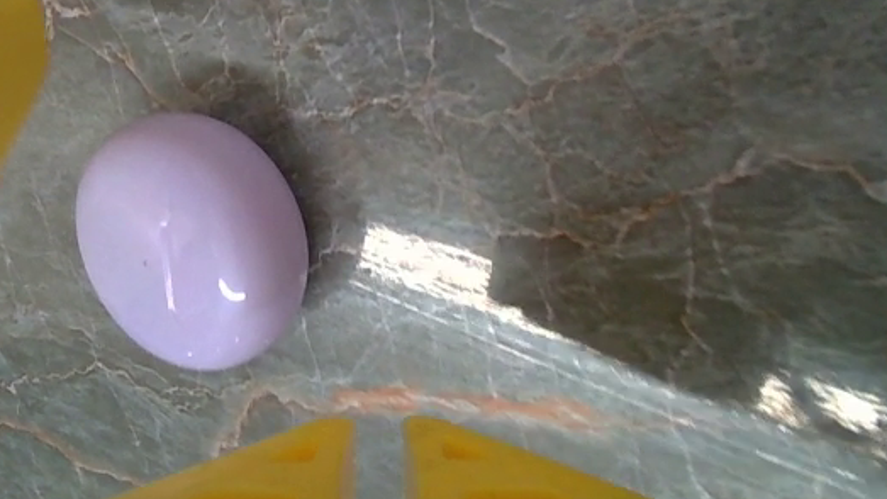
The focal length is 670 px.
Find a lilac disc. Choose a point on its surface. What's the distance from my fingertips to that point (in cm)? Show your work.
Where the fingertips would meet: at (379, 446), depth ≈ 9.3 cm
Lilac disc: at (190, 231), depth ≈ 11.3 cm
Forward = object depth − fingertip depth = 11.3 − 9.3 = 2.0 cm
Right of the fingertips ≈ -3.2 cm
Down from the fingertips ≈ -2.9 cm
Straight-line distance = √(forward² + right² + down²) = √(2.0² + (-3.2)² + (-2.9)²) = 4.8 cm
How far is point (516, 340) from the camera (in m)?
0.111
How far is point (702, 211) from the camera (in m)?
0.091
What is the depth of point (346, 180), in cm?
11.8
